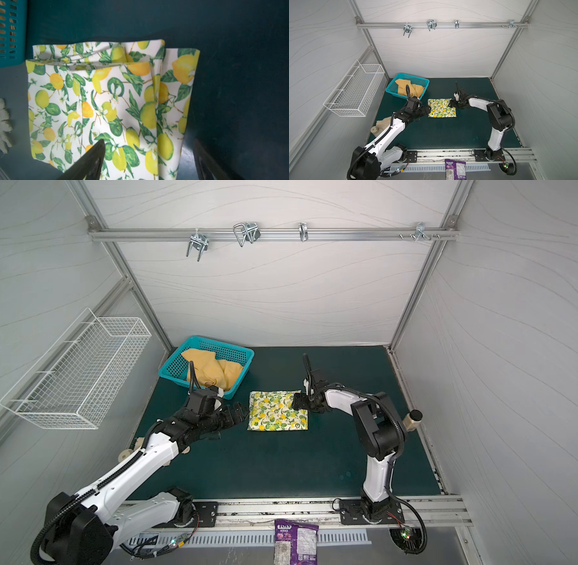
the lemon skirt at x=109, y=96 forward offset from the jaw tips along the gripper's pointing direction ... 3.2 centimetres
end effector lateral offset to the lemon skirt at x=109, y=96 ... left: 4.1 centimetres
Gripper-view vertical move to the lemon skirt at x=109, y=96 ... up
